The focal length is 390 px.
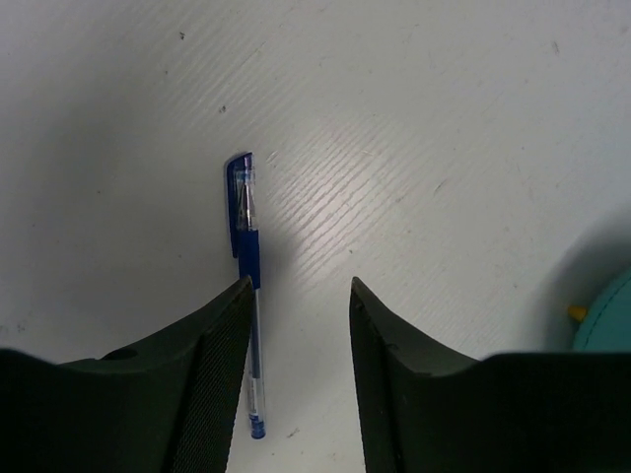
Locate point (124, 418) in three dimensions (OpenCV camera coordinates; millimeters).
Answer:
(-27, 25, 54)

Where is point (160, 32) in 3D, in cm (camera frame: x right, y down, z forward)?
(-6.7, -9.1, 16.6)

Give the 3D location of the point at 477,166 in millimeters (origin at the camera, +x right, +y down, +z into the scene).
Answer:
(90, -42, 213)

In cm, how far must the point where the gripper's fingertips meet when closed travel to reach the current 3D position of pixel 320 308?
6.1

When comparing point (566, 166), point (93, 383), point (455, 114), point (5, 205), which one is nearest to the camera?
point (93, 383)

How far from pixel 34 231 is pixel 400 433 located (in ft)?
0.580

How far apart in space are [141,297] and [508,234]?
20.4 cm

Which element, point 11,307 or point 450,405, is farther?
point 11,307

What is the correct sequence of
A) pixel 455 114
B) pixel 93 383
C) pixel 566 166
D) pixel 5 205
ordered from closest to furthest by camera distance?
pixel 93 383
pixel 5 205
pixel 455 114
pixel 566 166

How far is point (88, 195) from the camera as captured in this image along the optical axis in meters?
0.171

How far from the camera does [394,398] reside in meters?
0.068

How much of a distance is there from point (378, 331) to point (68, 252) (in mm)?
151

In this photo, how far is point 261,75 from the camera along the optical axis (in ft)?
0.586

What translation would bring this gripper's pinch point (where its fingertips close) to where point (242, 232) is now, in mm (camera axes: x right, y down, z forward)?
(-29, -21, 34)

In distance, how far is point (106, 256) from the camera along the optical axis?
0.581 ft

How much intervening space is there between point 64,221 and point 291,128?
0.365ft

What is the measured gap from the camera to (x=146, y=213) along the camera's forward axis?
0.178m

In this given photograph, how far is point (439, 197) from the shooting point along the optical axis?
0.211 meters

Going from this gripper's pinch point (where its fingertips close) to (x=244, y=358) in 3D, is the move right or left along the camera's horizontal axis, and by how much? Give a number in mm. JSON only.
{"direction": "left", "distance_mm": 19}

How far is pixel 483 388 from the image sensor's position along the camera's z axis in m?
0.041

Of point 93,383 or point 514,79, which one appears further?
point 514,79

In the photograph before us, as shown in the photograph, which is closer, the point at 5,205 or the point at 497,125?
the point at 5,205

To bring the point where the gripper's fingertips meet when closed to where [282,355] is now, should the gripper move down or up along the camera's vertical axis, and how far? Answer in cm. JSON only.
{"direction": "down", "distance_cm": 4.4}

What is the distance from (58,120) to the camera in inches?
6.41

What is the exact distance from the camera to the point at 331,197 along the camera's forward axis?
197mm

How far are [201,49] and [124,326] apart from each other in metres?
0.134

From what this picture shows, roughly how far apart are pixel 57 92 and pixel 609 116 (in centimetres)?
29.3
